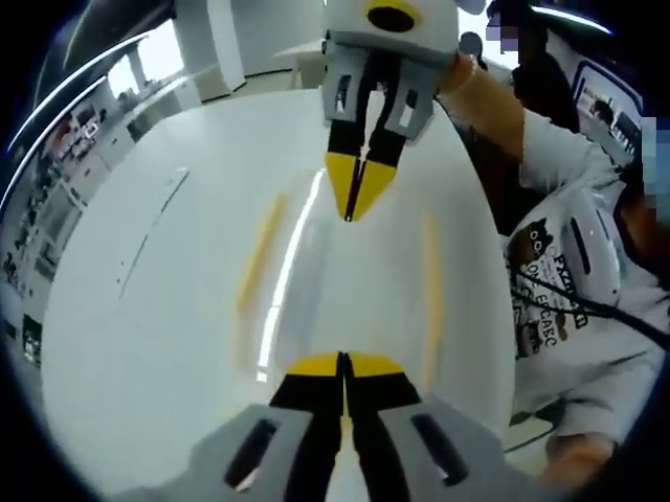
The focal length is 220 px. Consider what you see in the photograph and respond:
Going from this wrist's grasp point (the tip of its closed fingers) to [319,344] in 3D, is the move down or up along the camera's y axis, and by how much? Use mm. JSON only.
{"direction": "down", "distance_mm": 41}

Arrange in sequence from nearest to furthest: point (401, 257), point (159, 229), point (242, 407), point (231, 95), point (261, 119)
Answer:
1. point (242, 407)
2. point (401, 257)
3. point (159, 229)
4. point (261, 119)
5. point (231, 95)

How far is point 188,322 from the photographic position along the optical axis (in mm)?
209

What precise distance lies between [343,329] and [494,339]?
0.172m

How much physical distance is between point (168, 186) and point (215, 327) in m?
0.346

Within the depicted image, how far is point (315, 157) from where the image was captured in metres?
0.357

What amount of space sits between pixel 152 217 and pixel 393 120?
1.424 feet

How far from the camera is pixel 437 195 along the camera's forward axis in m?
0.305

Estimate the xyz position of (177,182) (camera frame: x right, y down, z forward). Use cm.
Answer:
(-33.8, -14.1, 35.2)

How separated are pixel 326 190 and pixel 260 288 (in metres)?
0.164

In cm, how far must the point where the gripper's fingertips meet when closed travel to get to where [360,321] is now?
9.3

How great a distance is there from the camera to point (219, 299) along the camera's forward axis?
225mm

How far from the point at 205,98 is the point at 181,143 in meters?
4.108

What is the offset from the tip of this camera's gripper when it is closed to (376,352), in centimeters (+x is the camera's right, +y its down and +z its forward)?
(3.7, 4.8, 7.1)

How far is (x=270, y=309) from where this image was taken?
22.1 cm

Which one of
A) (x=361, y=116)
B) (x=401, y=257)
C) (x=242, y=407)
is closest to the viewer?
(x=361, y=116)

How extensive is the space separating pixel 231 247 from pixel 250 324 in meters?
0.108

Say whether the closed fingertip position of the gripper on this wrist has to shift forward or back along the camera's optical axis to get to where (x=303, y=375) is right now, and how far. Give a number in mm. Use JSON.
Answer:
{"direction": "back", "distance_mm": 42}

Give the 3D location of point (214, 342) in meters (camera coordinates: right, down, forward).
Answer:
(-0.138, 0.100, 0.198)

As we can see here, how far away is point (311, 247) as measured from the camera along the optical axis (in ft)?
0.854

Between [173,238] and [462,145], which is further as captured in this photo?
[462,145]

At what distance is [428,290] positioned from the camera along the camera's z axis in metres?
0.227

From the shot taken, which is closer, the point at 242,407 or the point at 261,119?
the point at 242,407

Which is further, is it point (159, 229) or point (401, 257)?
point (159, 229)

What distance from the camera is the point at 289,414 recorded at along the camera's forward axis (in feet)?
0.180

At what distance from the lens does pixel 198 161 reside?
385 millimetres

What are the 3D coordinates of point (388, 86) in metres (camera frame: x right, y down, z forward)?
(0.035, -0.119, 0.125)
